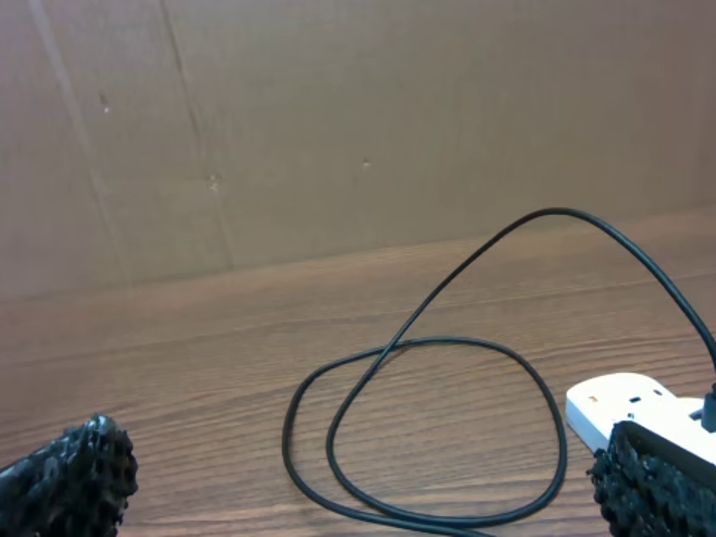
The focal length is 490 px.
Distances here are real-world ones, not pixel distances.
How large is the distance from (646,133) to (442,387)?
1.416ft

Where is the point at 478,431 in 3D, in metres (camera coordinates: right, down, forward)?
(0.083, 0.112, 0.331)

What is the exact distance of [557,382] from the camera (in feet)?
1.183

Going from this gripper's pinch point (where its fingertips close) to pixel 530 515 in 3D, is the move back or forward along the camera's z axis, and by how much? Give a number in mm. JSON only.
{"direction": "forward", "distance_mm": 175}

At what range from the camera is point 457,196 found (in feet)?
1.999

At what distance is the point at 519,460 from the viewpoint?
0.996 ft

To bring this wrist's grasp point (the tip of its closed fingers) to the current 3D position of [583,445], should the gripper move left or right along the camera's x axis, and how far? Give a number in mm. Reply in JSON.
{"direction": "right", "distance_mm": 142}

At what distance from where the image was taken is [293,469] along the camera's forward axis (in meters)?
0.321

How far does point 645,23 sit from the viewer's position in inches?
20.65

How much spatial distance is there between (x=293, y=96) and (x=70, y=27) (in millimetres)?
252

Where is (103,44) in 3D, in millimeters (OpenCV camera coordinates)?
(-284, -251, 544)

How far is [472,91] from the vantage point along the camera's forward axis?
557 millimetres

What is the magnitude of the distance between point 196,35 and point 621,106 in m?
0.498

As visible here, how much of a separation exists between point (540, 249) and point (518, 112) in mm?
165

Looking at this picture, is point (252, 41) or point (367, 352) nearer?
point (367, 352)

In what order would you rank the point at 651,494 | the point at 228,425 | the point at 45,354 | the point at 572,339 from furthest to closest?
the point at 45,354 > the point at 572,339 > the point at 228,425 > the point at 651,494

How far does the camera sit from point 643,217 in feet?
1.973

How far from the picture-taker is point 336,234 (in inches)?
24.90

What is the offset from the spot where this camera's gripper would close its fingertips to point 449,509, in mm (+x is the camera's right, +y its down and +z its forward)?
(51, 107, 187)

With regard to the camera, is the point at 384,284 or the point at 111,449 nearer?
the point at 111,449

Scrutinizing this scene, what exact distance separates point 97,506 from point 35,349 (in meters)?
0.544

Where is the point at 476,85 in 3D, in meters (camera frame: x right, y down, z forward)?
(0.138, -0.212, 0.555)

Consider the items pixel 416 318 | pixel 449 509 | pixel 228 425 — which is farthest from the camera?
pixel 416 318

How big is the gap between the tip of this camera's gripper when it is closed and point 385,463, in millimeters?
244

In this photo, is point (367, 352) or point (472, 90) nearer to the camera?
point (367, 352)

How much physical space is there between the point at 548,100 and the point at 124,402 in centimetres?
54.6

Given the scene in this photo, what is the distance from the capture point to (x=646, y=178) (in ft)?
1.956
